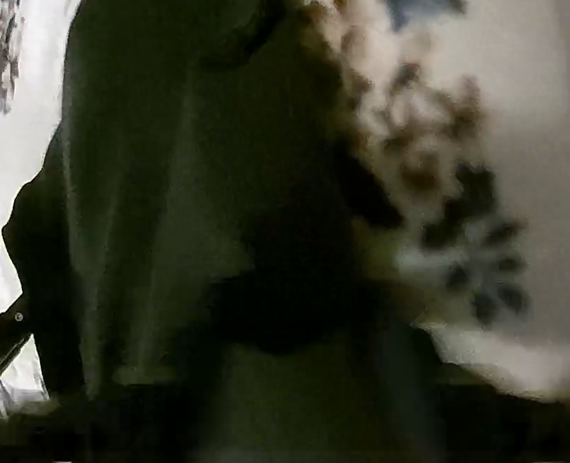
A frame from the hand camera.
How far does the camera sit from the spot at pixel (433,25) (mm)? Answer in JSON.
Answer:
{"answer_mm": 109}
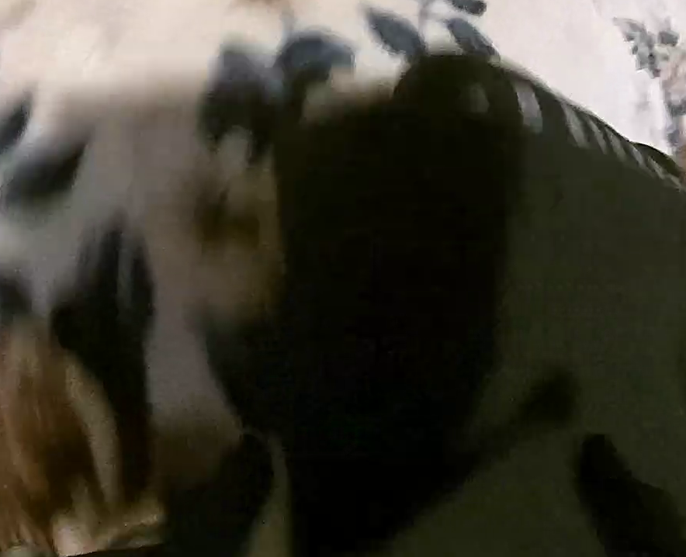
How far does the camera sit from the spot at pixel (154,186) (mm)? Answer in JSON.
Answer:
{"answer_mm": 120}
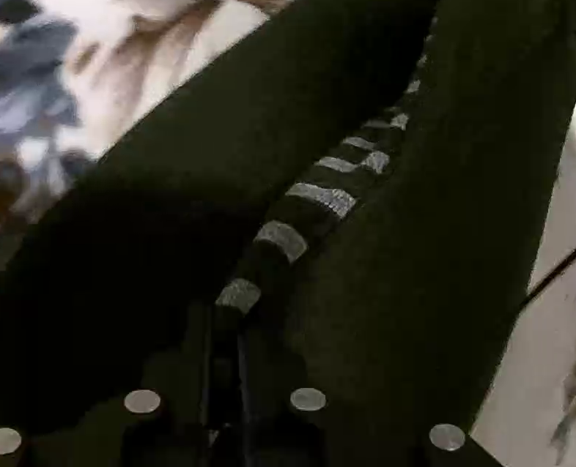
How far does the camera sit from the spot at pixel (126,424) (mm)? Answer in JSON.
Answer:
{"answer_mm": 70}
